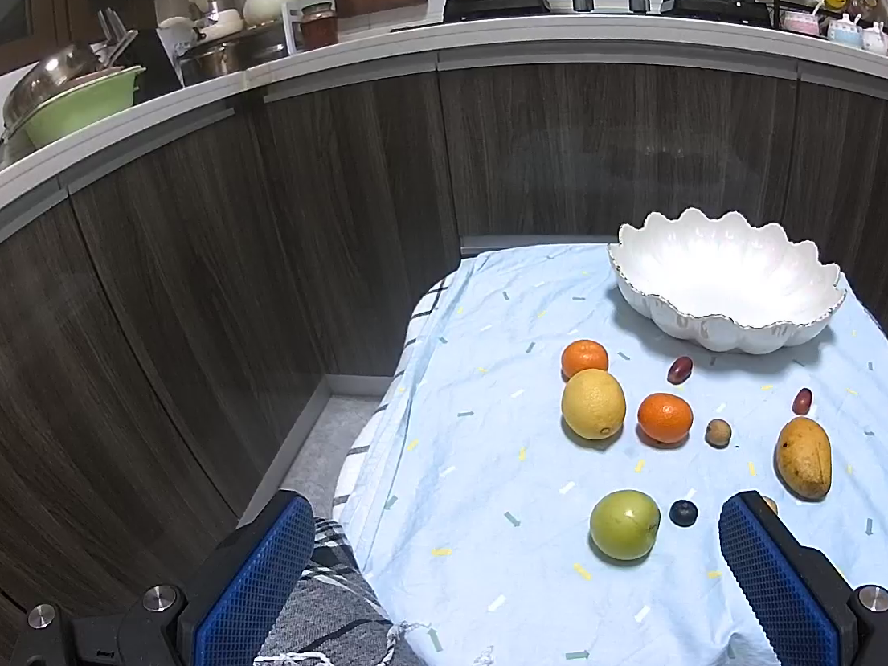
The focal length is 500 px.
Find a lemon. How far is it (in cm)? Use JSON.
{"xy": [591, 397], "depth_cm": 39.1}
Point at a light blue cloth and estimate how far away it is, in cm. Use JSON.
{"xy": [466, 524], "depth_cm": 34.9}
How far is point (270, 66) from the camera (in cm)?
68.6
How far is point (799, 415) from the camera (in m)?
0.411
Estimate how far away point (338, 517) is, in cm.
35.5
